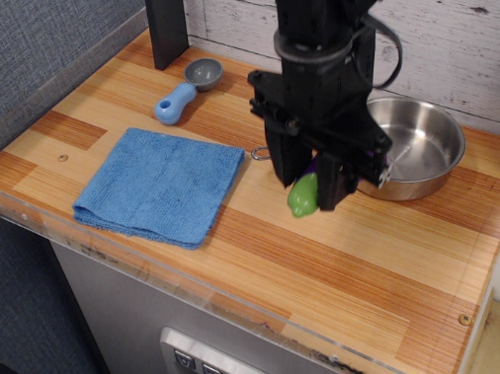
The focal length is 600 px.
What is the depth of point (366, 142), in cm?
31.2
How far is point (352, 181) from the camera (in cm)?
36.7
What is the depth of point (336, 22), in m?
0.288
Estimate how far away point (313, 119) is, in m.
0.324
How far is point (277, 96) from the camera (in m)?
0.344
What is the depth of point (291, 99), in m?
0.328
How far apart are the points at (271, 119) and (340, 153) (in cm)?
5.0
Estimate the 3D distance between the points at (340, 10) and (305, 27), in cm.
1.8
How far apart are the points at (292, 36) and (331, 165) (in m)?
0.076
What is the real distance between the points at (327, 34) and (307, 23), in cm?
1.1
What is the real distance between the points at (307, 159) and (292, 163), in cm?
1.5
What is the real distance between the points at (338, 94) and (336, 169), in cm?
4.1
